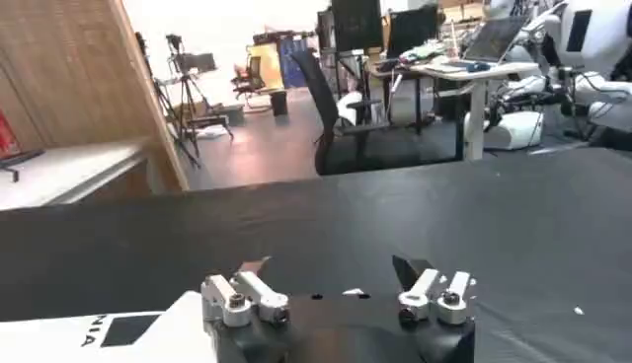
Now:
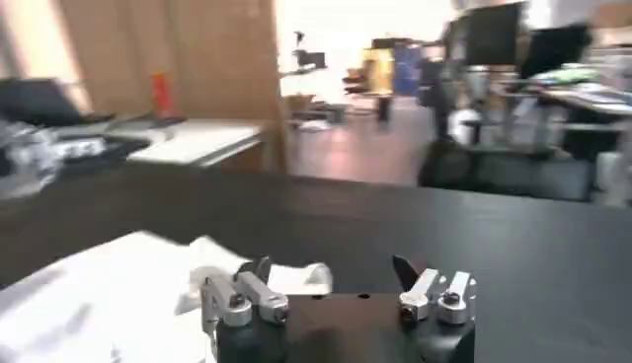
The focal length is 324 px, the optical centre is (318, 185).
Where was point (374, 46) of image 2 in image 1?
[256, 43]
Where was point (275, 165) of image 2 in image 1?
[164, 183]
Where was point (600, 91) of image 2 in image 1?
[450, 61]
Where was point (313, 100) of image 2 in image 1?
[209, 104]
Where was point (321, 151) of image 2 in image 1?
[224, 157]
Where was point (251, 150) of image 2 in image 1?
[131, 173]
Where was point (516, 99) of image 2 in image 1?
[392, 76]
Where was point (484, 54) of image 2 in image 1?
[353, 40]
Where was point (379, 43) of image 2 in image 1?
[260, 39]
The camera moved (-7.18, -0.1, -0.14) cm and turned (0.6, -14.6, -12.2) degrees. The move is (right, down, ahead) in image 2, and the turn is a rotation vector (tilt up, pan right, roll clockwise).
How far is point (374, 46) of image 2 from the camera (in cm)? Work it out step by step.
Same point in image 1: (256, 43)
Lens distortion: small
Corrected for the turn = (256, 43) rotated by (-0.6, 14.6, 12.2) degrees = (370, 47)
Disparity in x = 370 - 374 = -4 px, too small to triangulate
Depth ≈ 554.6 cm
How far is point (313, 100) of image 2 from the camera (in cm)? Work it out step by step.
Same point in image 1: (209, 104)
Lens distortion: small
Corrected for the turn = (209, 104) rotated by (-0.6, 14.6, 12.2) degrees = (313, 99)
Disparity in y = 99 - 100 = -1 px, too small to triangulate
Depth ≈ 537.2 cm
